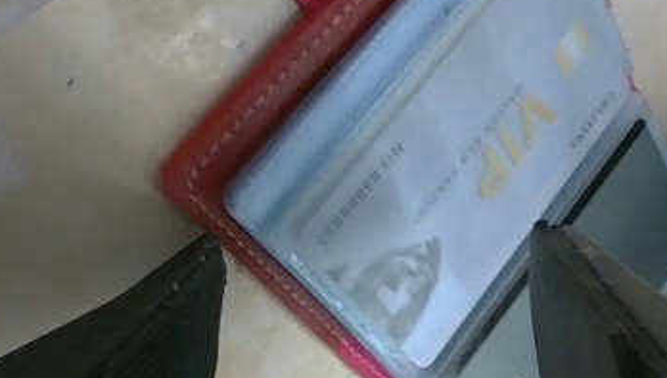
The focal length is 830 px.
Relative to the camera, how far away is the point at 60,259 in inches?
5.45

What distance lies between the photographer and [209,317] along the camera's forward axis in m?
0.127

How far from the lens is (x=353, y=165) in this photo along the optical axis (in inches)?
6.22

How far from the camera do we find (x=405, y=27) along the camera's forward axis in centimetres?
15.7

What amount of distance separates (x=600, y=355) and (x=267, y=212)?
6.8 cm

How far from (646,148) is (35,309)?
6.08 inches

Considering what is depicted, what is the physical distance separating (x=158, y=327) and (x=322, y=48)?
0.067 metres

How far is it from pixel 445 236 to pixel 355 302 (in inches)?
0.97

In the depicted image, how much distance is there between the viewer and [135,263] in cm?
14.7

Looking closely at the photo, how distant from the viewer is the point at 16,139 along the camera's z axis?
12.8 centimetres

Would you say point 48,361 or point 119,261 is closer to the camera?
point 48,361

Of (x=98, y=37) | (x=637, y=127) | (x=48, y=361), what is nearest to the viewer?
(x=48, y=361)

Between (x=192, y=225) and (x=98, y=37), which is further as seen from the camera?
(x=192, y=225)

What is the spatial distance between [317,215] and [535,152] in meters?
0.059

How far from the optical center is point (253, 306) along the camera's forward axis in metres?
0.165

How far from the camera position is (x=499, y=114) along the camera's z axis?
176mm

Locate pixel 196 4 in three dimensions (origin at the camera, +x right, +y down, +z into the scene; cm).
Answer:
(-2.3, -3.1, 13.8)

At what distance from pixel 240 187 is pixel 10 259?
0.038 metres

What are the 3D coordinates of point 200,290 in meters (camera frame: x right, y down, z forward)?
(-0.019, 0.014, 0.121)

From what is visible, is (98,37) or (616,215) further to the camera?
(616,215)

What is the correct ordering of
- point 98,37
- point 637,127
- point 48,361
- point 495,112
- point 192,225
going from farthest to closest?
1. point 637,127
2. point 495,112
3. point 192,225
4. point 98,37
5. point 48,361

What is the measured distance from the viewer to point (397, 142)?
162mm

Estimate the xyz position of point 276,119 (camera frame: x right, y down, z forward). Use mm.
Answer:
(-10, -13, 150)
